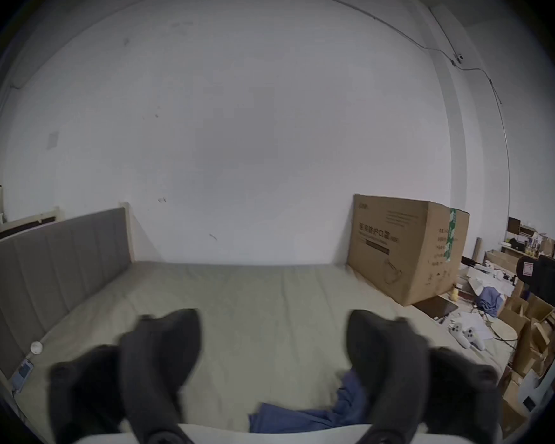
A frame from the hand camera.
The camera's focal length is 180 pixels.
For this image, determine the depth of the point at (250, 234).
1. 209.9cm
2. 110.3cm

2

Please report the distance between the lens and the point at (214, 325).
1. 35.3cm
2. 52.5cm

2

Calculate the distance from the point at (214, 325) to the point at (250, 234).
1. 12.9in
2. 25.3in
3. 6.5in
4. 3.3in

2

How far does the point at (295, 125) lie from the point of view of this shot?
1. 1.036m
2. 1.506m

1

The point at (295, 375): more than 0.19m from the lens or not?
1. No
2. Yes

2

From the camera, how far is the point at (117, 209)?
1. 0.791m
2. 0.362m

1

